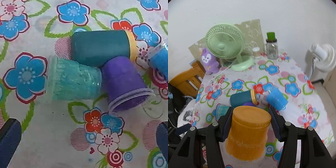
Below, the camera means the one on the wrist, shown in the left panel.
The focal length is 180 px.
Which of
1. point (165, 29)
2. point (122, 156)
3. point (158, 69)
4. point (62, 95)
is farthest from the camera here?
point (165, 29)

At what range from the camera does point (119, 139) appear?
0.283m

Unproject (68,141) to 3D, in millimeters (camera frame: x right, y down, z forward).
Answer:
(-25, 93, 272)

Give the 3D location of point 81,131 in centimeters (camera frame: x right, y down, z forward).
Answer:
(-0.5, 7.8, 28.1)

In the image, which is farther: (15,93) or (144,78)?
(144,78)

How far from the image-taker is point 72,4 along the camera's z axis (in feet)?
1.258

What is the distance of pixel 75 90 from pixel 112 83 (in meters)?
0.058

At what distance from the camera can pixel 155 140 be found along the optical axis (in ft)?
0.944

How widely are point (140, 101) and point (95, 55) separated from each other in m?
0.110

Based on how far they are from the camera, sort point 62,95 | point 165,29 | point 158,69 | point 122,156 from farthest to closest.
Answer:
point 165,29
point 158,69
point 122,156
point 62,95

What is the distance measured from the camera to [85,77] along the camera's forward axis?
25.6cm

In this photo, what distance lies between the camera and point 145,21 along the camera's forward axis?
39.4 centimetres

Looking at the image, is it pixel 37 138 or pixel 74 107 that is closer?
pixel 37 138

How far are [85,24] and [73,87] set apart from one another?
0.175m

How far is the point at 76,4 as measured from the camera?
386mm

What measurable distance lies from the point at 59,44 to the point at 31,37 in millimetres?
61

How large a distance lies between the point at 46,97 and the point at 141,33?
0.254 meters

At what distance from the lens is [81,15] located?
372 millimetres

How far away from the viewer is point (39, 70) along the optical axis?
0.312 meters

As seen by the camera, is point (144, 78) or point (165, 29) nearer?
point (144, 78)

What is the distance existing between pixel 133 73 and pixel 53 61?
4.78 inches

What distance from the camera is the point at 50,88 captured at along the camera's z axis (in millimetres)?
240

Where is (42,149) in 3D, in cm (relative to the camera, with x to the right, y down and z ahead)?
(-6.5, 10.5, 26.2)
